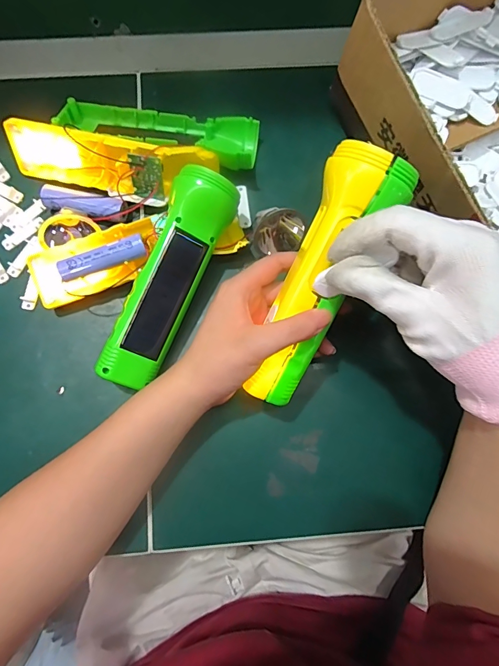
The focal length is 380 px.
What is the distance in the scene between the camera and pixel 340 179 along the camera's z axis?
22.2cm

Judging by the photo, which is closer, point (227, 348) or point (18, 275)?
point (227, 348)

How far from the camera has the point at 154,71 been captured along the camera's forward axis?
0.35 meters

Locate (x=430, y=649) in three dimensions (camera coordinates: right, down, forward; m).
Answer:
(0.109, 0.190, 0.230)

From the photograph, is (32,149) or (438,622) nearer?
(438,622)

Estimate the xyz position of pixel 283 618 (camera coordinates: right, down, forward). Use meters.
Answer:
(0.032, 0.266, 0.356)

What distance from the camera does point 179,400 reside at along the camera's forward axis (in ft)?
0.78

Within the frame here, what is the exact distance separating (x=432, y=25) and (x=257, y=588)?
54.0 centimetres

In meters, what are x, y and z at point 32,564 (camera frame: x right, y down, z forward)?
(-0.122, 0.130, 0.215)

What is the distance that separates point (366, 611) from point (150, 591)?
0.20 m

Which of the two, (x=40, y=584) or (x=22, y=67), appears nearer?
(x=40, y=584)

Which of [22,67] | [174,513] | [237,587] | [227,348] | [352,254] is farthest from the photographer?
[237,587]

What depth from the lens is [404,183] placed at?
0.22 metres

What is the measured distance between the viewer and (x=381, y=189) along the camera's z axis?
0.21m

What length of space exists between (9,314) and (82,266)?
7.8cm

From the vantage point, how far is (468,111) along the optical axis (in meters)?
0.30

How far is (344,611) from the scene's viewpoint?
35.4cm

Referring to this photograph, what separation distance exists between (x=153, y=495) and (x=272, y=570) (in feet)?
0.60

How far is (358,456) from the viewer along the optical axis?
0.29m

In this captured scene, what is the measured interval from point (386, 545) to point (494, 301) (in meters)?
0.31

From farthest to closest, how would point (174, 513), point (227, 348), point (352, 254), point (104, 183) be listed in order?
1. point (104, 183)
2. point (174, 513)
3. point (227, 348)
4. point (352, 254)

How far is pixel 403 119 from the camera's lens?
258 mm

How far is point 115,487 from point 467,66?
1.343 feet
